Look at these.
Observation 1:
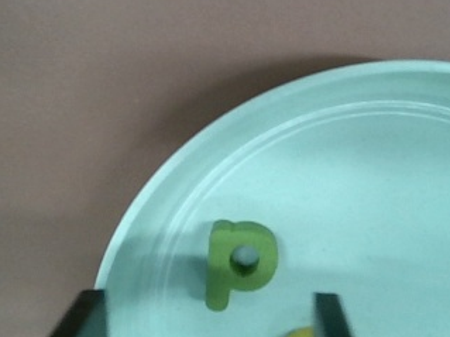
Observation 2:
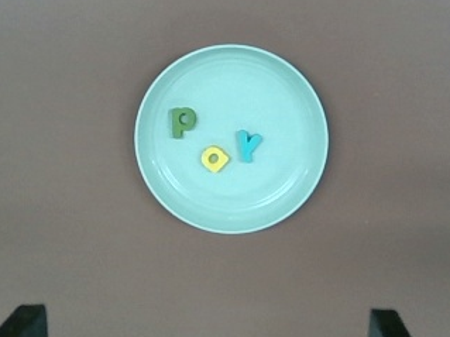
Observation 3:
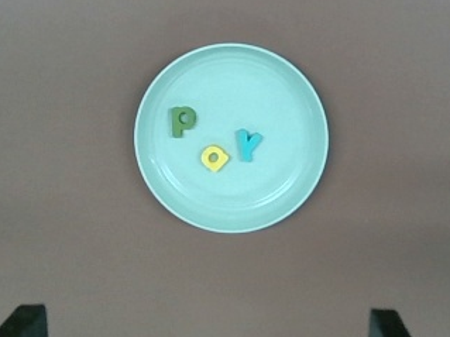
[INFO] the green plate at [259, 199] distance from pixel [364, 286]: 0.16 m
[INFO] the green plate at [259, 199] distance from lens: 0.59 m
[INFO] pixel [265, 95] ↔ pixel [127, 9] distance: 0.17 m
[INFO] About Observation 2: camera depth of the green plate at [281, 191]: 0.59 m
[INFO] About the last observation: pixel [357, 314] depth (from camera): 0.63 m
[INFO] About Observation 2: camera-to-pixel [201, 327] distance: 0.64 m
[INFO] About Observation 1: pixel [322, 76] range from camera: 0.15 m
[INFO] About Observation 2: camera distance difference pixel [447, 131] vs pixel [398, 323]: 0.43 m
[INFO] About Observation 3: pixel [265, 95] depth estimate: 0.56 m
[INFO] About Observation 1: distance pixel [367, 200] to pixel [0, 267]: 0.13 m
